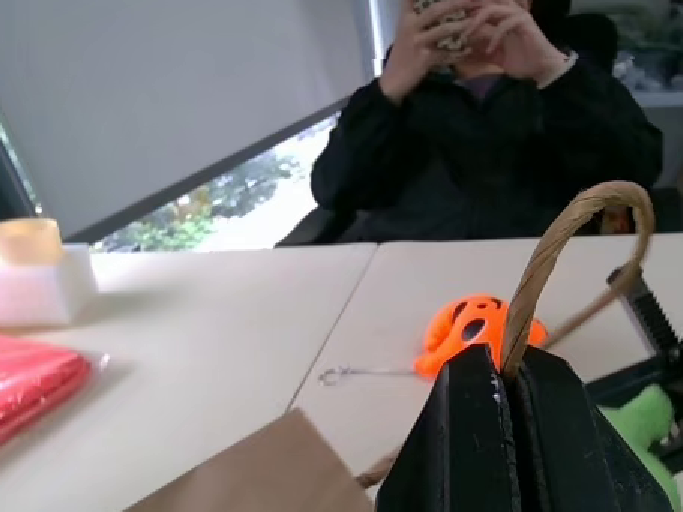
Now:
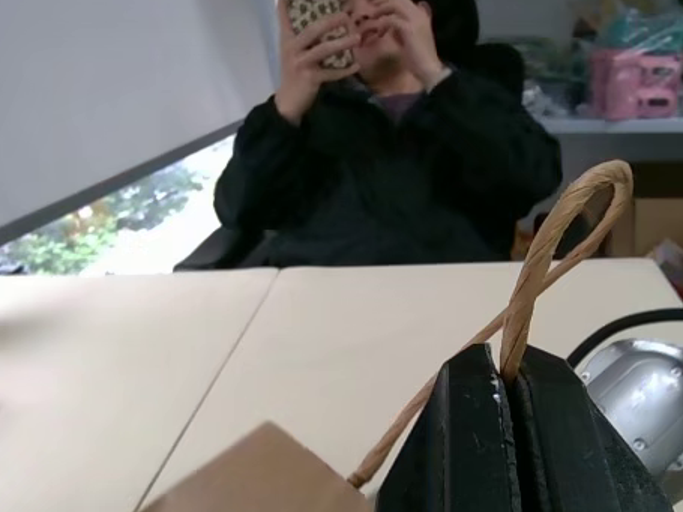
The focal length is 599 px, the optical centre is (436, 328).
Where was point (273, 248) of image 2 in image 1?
[366, 227]
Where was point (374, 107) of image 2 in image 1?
[462, 88]
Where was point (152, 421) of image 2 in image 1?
[266, 381]
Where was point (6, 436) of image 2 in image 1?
[141, 391]
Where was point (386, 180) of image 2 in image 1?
[477, 158]
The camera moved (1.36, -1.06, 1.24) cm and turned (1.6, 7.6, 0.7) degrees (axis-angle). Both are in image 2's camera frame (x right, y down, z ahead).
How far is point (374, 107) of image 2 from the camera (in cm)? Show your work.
Same point in image 1: (462, 88)
Lens distortion: small
Without the rotation = (462, 88) rotated by (-1.6, -7.6, -0.7) degrees = (380, 107)
Disparity in x = 380 − 374 = 6 px, too small to triangulate
Estimated depth ≈ 91.5 cm
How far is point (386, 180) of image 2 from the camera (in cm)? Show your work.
Same point in image 1: (477, 158)
Lens distortion: small
Without the rotation = (477, 158) rotated by (-1.6, -7.6, -0.7) degrees = (395, 176)
Disparity in x = 395 − 386 = 9 px, too small to triangulate
Estimated depth ≈ 93.7 cm
